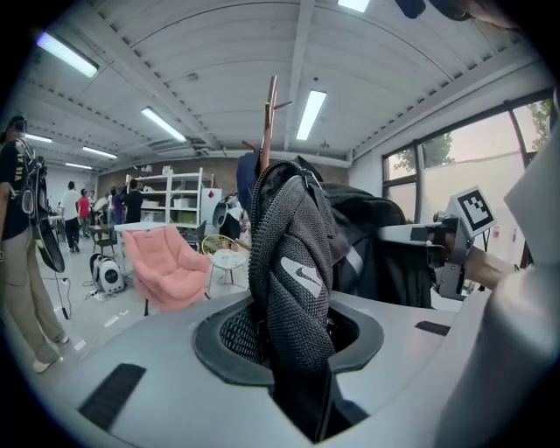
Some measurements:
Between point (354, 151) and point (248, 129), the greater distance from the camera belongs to point (354, 151).
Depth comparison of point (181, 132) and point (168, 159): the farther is point (168, 159).
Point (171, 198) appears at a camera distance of 2.81 metres.
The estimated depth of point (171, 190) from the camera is 3.06 metres.
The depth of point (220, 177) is 3.34 metres.
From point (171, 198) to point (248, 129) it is 2.59 metres.
